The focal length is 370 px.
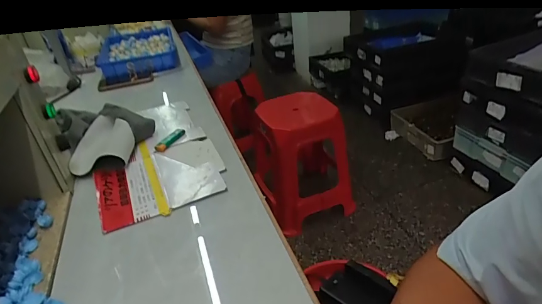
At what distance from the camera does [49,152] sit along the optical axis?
0.61 metres

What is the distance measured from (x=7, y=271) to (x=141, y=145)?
32.3 cm

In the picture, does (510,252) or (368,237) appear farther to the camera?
(368,237)

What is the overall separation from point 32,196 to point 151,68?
1.981 feet

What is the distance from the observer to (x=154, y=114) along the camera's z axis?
3.017ft

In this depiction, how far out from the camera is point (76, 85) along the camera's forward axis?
3.566 feet

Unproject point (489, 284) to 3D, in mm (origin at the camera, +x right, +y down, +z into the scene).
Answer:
(211, 128, 356)

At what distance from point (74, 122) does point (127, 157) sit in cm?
17.7

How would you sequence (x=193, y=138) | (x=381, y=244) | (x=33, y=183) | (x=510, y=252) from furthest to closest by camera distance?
(x=381, y=244) → (x=193, y=138) → (x=33, y=183) → (x=510, y=252)

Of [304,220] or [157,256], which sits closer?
[157,256]

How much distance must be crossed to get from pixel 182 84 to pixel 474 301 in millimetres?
849

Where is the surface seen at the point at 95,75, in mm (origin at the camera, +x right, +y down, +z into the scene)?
(-586, -255, 1228)

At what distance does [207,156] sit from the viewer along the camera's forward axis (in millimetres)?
706

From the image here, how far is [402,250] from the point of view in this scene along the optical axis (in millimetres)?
1378

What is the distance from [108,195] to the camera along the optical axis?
636 mm

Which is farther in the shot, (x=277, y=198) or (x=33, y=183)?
(x=277, y=198)

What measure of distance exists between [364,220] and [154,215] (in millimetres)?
1110

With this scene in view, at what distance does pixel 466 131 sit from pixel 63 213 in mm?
1506

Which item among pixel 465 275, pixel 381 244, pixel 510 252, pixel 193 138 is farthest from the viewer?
pixel 381 244

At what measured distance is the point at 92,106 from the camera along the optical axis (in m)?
1.11

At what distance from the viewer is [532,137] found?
4.384 ft

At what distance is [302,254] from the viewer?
1408 mm

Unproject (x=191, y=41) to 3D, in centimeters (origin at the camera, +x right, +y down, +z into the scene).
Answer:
(-37.5, -52.1, 173.9)
